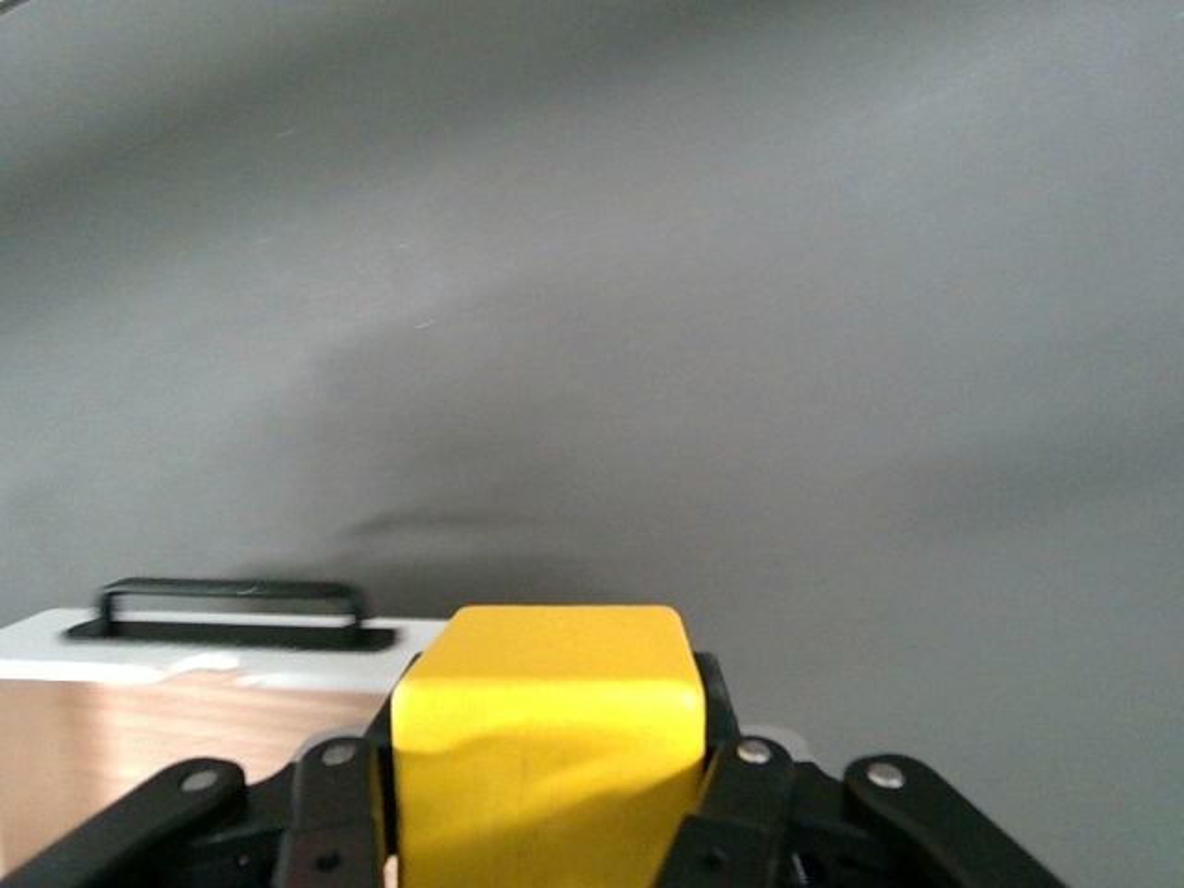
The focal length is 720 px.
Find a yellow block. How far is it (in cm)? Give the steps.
Location: (548, 722)
Endpoints: (394, 747), (703, 747)
Span in the image = 703 − 394 = 309 px
Physical span ≈ 4.8 cm
Depth = focal length × physical span / span in the image = 720 × 4.8 / 309 = 11.2 cm
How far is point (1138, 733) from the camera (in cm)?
50.6
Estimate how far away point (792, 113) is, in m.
0.452
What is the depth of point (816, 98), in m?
0.449
